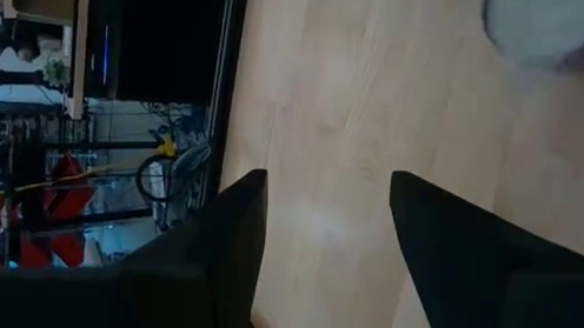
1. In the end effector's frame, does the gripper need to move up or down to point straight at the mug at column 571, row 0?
Up.
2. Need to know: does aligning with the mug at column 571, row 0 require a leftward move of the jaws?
No.
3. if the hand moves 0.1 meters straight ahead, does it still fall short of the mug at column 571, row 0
No.
